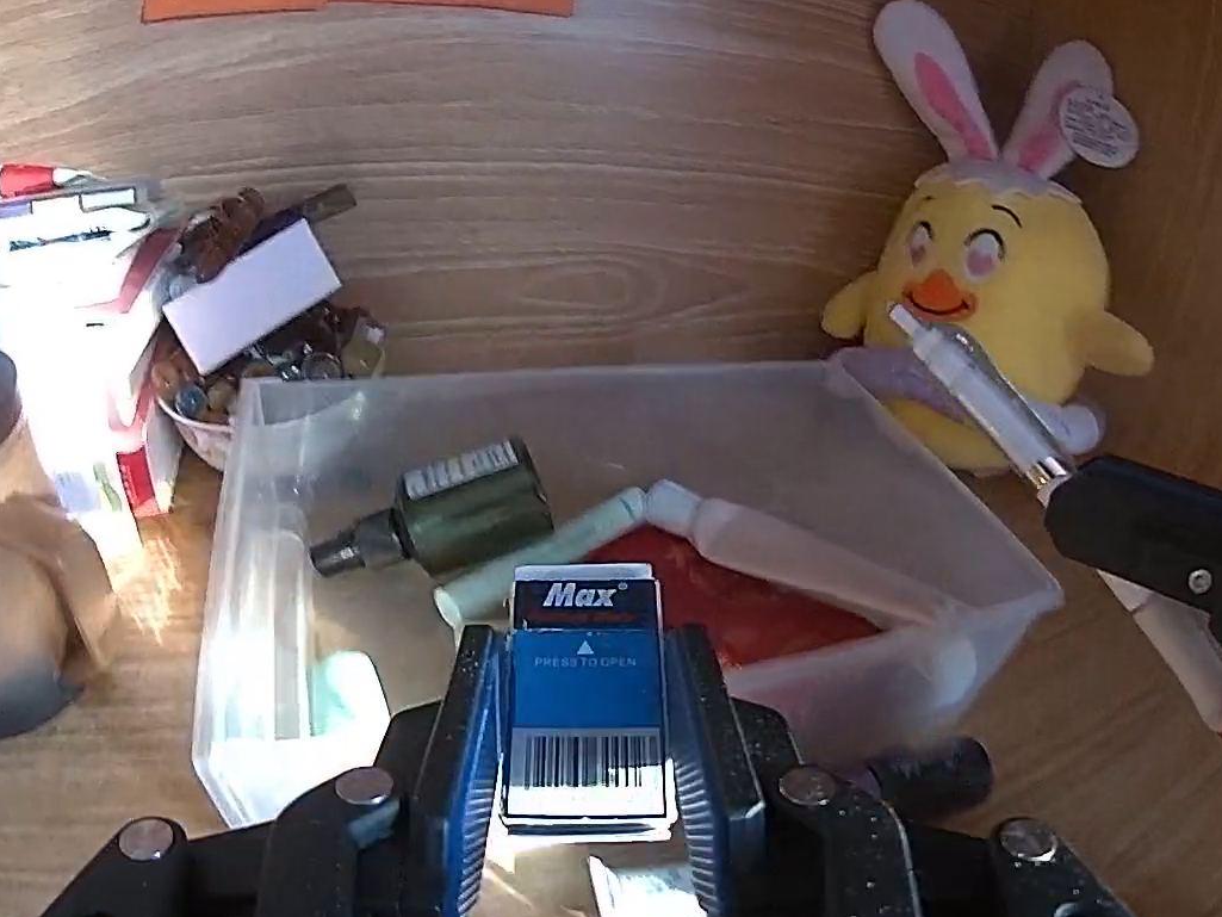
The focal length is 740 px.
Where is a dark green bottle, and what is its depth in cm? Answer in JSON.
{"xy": [459, 510], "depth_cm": 26.2}
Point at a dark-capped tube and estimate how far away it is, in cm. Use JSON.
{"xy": [930, 773], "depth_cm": 20.4}
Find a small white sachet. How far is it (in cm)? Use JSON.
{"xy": [644, 892], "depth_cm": 18.0}
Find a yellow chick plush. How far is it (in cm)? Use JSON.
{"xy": [996, 290], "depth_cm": 32.8}
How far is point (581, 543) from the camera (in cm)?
29.3
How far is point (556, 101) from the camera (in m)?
0.34
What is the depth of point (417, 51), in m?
0.30
